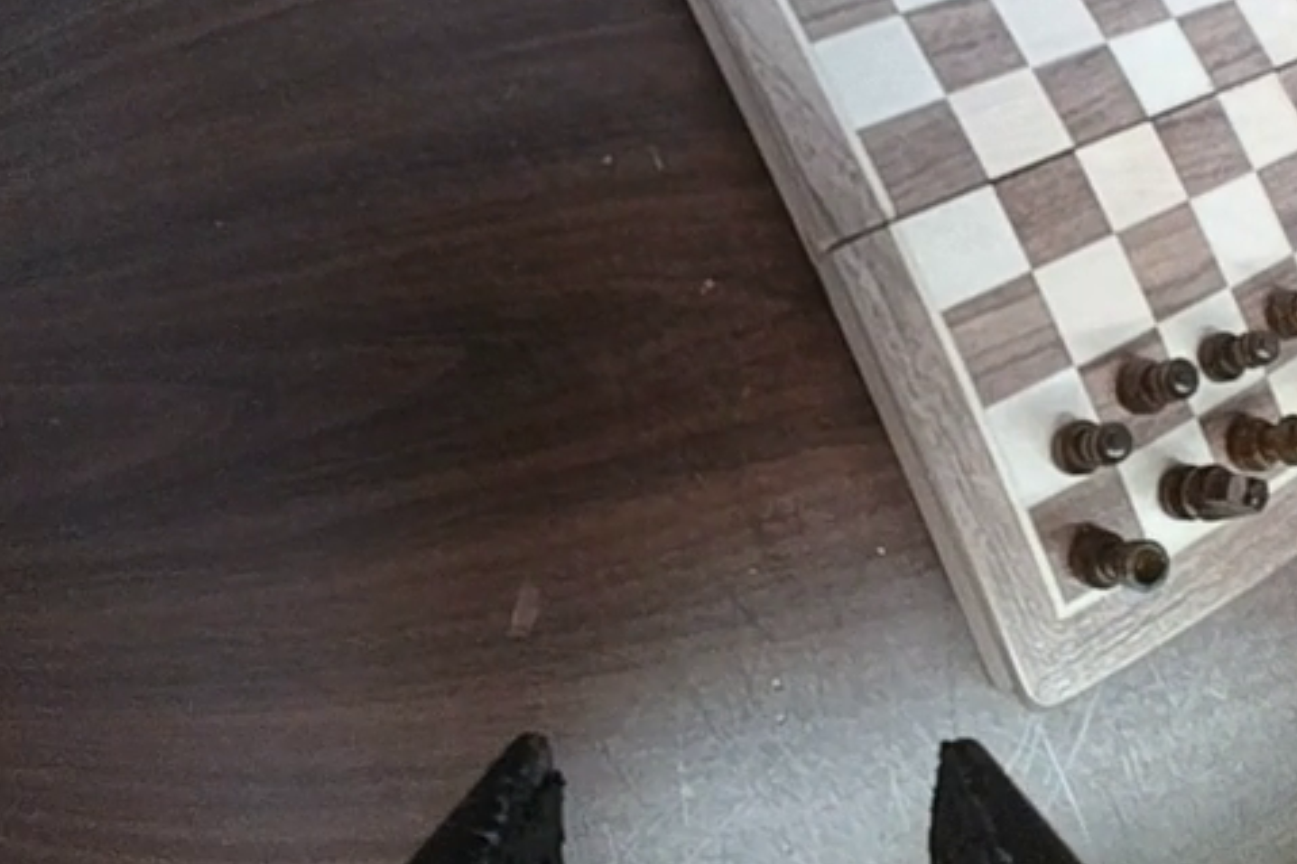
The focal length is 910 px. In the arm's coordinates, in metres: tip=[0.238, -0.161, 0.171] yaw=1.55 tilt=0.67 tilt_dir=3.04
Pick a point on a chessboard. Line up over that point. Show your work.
Chessboard: at (1079, 41)
Spot straight below the gripper: (709, 633)
Error right in the picture ≈ 0.112 m
Error up in the picture ≈ 0.176 m
Picture right, in the arm's axes = (cos(yaw), sin(yaw)) = (cos(1.55), sin(1.55)) = (0.021, 1.000)
Picture up, in the arm's axes = (-sin(yaw), cos(yaw)) = (-1.000, 0.021)
Move = error right × picture right + error up × picture up = 0.112 × (0.021, 1.000) + 0.176 × (-1.000, 0.021) = (-0.174, 0.116) m
Target = tip + move = (0.238, -0.161) + (-0.174, 0.116) = (0.064, -0.045) m
Length of the move = √((-0.174)² + 0.116²) = 0.209 m
Lined up to begin with (within 0.02 m)? 0.209 ≥ 0.02, so no
